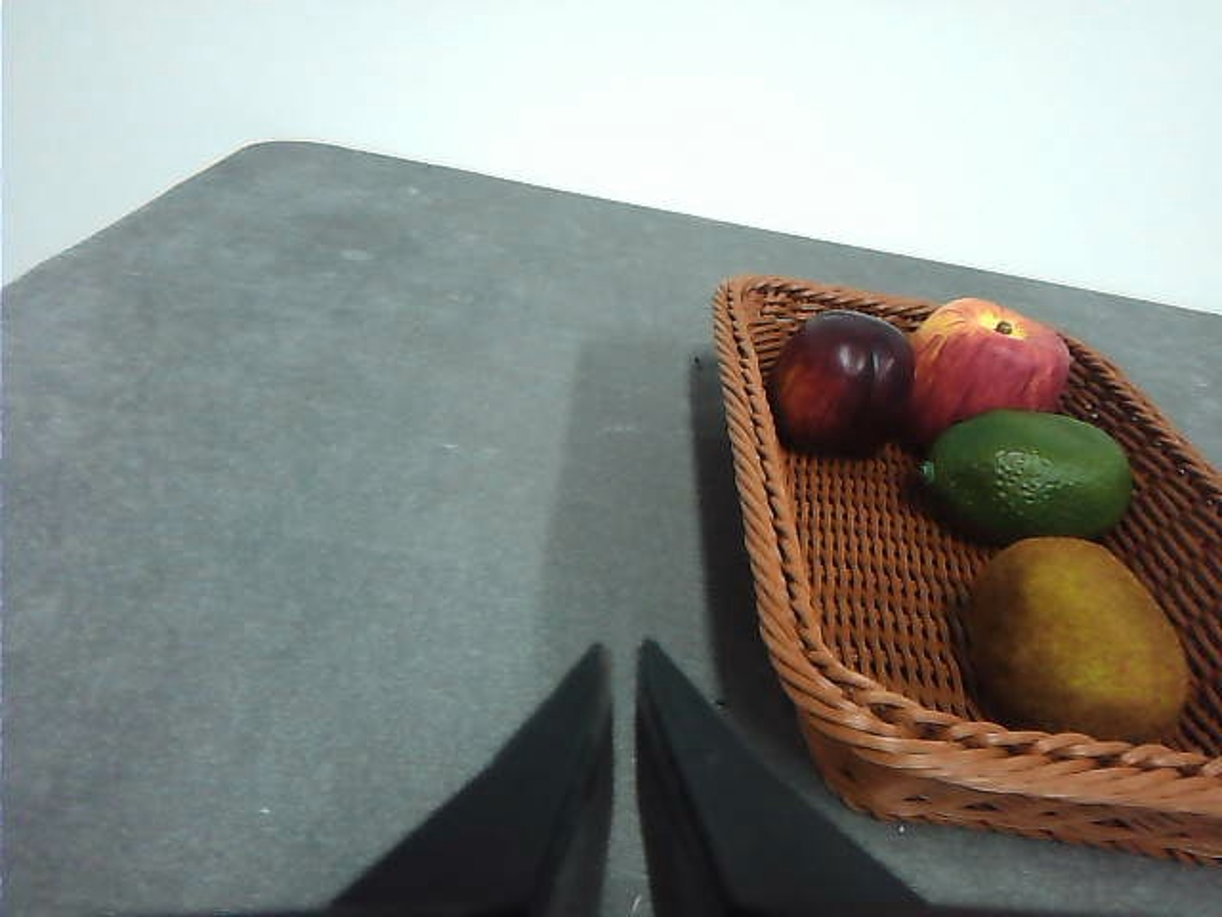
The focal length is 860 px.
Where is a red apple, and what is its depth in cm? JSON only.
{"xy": [986, 358], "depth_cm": 37.1}
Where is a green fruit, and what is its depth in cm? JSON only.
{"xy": [1016, 476], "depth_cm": 33.3}
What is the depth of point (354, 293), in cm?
46.4
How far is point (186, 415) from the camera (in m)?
0.34
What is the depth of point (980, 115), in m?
0.66
